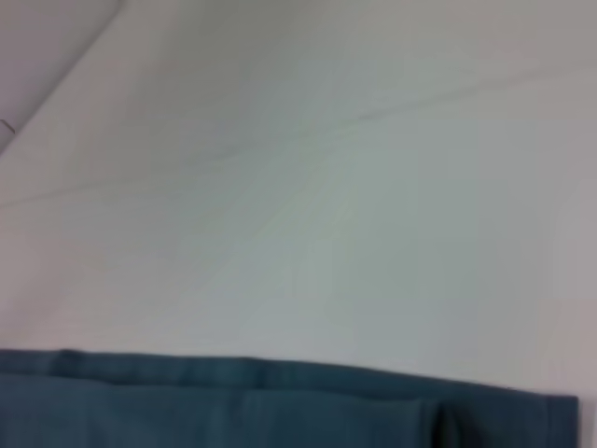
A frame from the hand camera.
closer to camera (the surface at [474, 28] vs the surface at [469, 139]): the surface at [469, 139]
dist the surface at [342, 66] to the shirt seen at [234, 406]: 342 millimeters
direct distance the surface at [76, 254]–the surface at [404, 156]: 348 millimeters
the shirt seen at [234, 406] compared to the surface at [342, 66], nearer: the shirt seen at [234, 406]
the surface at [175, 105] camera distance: 695 millimeters
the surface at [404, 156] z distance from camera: 402 millimeters
